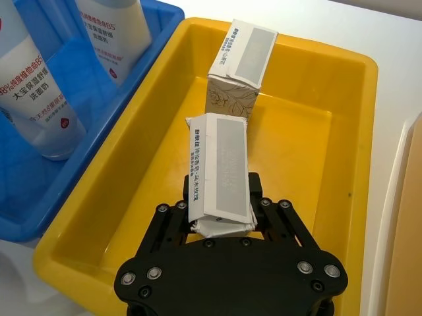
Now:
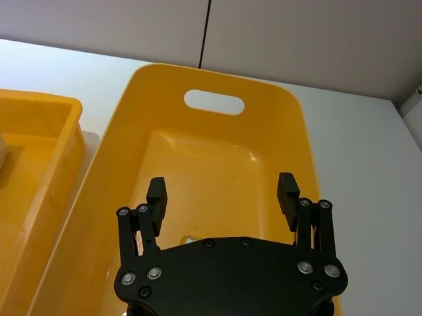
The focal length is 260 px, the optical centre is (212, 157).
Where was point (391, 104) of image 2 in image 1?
out of view
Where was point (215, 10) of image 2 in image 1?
out of view
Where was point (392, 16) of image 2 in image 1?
out of view
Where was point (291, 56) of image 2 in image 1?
out of view
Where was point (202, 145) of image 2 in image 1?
out of view
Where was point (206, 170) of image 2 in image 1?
out of view
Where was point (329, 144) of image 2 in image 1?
out of view
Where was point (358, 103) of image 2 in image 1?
out of view
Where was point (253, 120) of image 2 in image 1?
out of view
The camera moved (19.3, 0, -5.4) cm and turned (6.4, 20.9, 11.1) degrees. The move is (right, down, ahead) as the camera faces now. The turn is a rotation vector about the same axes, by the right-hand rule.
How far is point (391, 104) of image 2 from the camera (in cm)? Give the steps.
Same point in image 1: out of view, so can't triangulate
Estimated depth ≈ 53.7 cm
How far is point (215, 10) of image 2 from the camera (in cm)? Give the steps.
Same point in image 1: out of view, so can't triangulate
Estimated depth ≈ 42.6 cm
